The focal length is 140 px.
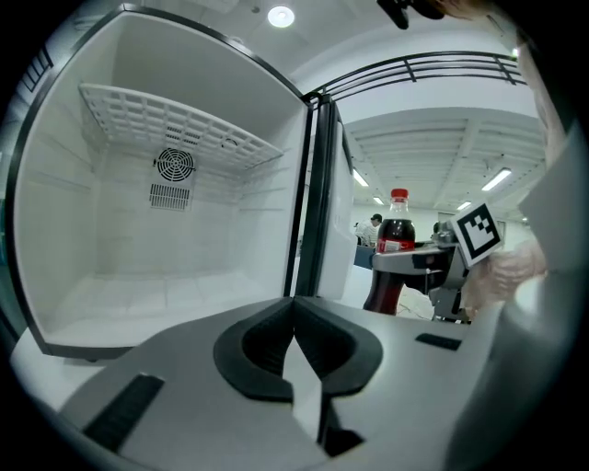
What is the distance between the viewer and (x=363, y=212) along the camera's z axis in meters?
4.945

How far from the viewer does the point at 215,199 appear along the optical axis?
328mm

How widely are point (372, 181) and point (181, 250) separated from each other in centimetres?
445.1

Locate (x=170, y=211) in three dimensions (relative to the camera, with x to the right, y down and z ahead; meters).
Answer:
(-0.278, -0.048, 0.254)

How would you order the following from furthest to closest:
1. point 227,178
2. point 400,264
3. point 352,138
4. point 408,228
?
1. point 352,138
2. point 227,178
3. point 408,228
4. point 400,264

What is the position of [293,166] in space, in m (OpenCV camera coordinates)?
(0.000, -0.123, 0.244)

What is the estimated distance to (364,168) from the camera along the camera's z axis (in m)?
3.012

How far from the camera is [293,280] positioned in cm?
25.5

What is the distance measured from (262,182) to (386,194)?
5.354 meters

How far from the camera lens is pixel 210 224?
1.070 feet

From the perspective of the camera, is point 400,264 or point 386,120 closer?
point 400,264

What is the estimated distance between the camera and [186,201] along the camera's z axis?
0.277 meters

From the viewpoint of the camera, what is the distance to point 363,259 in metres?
1.085

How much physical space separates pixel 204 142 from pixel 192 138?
25 mm

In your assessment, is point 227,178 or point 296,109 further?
point 227,178

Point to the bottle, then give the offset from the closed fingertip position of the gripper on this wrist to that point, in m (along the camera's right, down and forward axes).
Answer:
[393,246], offset (0.144, -0.032, 0.074)

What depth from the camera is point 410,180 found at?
116.06 inches

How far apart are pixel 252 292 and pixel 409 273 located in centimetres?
27.2
